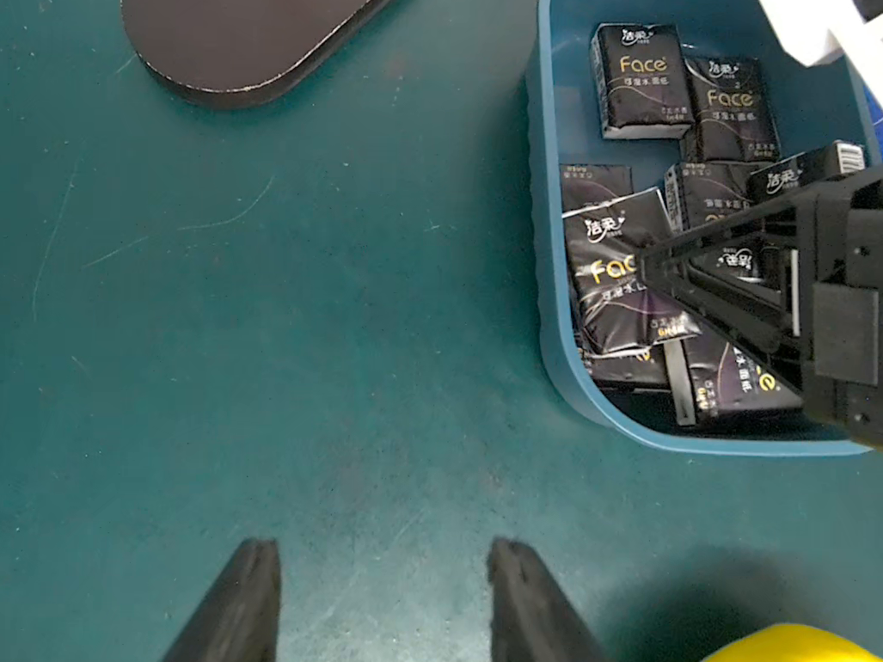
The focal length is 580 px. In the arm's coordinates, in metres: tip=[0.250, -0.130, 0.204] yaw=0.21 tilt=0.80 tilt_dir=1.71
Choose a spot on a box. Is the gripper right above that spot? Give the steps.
Box: pixel (645, 103)
Where the gripper would land: (358, 501)
Error right in the image ~ 0.154 m
Error up in the image ~ 0.192 m
Image right, in the arm's axes = (cos(yaw), sin(yaw)) = (cos(0.21), sin(0.21)) = (0.978, 0.208)
Image up, in the arm's axes = (-sin(yaw), cos(yaw)) = (-0.208, 0.978)
Move = error right * image right + error up * image up = 0.154 * (0.978, 0.208) + 0.192 * (-0.208, 0.978) = (0.111, 0.220) m
Goal = tip + move = (0.250, -0.130) + (0.111, 0.220) = (0.361, 0.090) m
Length of the move = sqrt(0.111**2 + 0.220**2) = 0.246 m
Lined up (within 0.02 m)? 0.246 >= 0.02, so no
